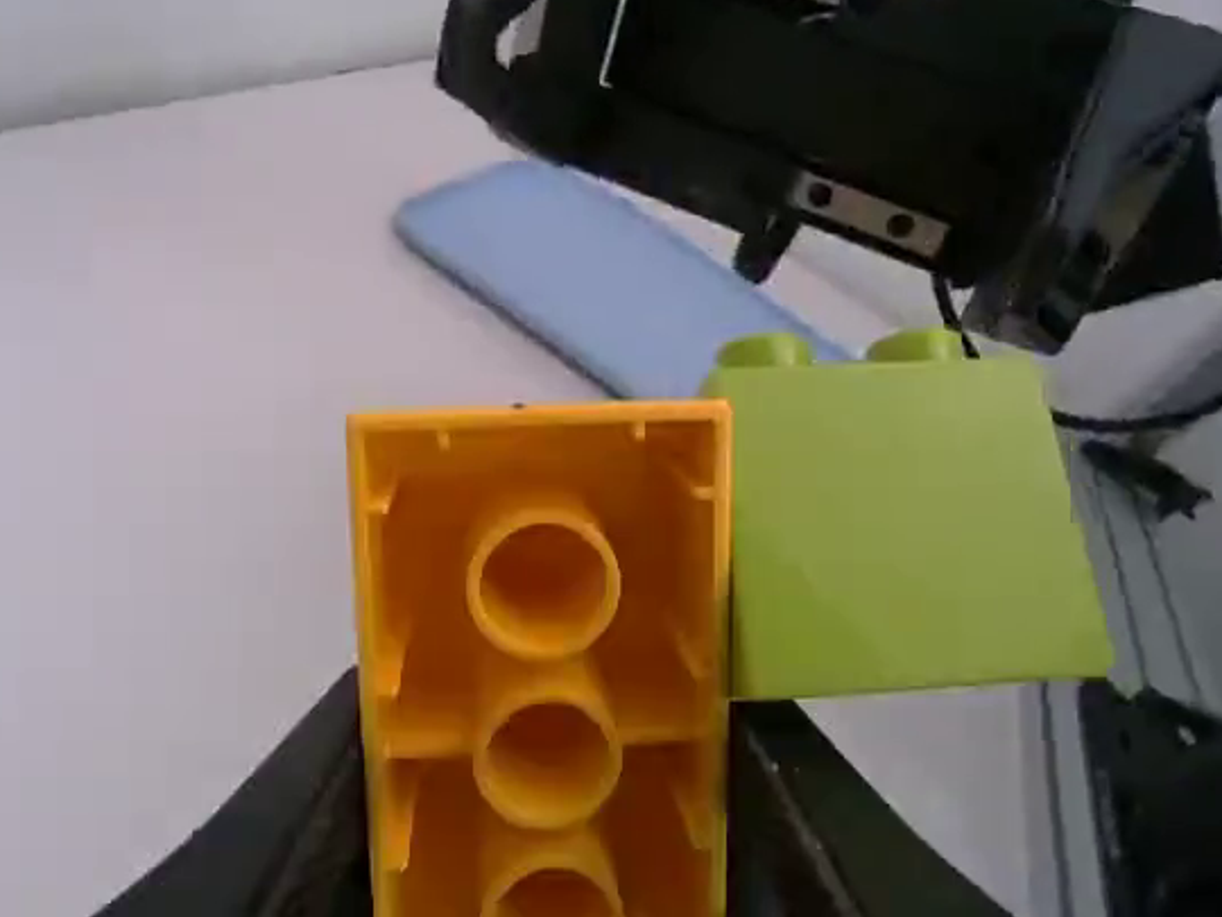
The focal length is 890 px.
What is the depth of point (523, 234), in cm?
67.6
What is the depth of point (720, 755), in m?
0.080
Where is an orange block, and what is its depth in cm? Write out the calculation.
Location: (544, 546)
Edges: (360, 661), (723, 661)
Span in pixels = 723 - 360 = 363 px
Physical span ~ 3.1 cm
Distance = focal length * physical span / span in pixels = 890 * 3.1 / 363 = 7.6 cm
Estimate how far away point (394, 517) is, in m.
0.080
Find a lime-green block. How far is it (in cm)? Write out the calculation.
Location: (906, 535)
Edges: (735, 520), (1069, 494)
Span in pixels = sqrt((1069 - 735)**2 + (520 - 494)**2) = 335 px
Physical span ~ 3.1 cm
Distance = focal length * physical span / span in pixels = 890 * 3.1 / 335 = 8.2 cm
